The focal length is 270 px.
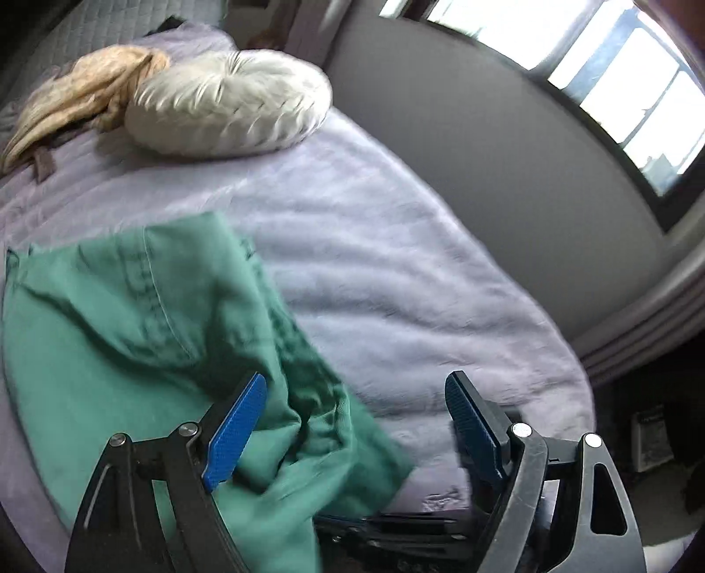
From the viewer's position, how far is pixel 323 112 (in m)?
0.344

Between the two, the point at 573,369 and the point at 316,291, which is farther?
the point at 573,369

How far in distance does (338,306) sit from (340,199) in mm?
147

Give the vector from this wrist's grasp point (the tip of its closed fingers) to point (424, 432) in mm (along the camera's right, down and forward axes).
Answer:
(57, 70, 60)

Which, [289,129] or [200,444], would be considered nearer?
[200,444]

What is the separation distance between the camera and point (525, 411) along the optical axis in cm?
23.8

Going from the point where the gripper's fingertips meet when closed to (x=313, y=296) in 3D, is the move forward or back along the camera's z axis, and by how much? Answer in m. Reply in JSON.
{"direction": "forward", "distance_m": 0.096}

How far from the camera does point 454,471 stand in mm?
163

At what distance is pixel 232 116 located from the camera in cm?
25.7

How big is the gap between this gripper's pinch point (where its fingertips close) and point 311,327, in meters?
0.087

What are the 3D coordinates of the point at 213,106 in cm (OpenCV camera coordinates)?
(-17.4, -24.0, 24.1)

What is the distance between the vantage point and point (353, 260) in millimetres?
260

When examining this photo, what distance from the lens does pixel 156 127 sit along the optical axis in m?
0.233

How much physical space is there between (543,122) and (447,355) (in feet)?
2.870

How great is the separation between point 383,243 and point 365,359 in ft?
0.416

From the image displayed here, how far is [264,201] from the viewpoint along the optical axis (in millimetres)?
260

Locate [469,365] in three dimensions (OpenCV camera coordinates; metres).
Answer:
(0.111, 0.063, 0.238)

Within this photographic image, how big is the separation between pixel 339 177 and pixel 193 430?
0.329 metres

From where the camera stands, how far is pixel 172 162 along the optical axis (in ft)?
0.874

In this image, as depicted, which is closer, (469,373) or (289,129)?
(469,373)

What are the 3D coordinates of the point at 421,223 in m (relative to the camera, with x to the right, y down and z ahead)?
(0.086, -0.095, 0.324)

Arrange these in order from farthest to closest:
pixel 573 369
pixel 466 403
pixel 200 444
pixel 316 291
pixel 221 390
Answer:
pixel 573 369, pixel 316 291, pixel 221 390, pixel 466 403, pixel 200 444

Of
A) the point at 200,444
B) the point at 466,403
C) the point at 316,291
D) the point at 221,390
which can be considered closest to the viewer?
the point at 200,444

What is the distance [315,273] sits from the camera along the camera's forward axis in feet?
0.797

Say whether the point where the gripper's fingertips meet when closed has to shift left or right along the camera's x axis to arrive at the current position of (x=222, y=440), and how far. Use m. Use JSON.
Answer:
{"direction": "left", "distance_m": 0.042}

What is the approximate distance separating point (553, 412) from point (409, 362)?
0.223m

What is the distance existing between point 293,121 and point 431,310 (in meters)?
0.309
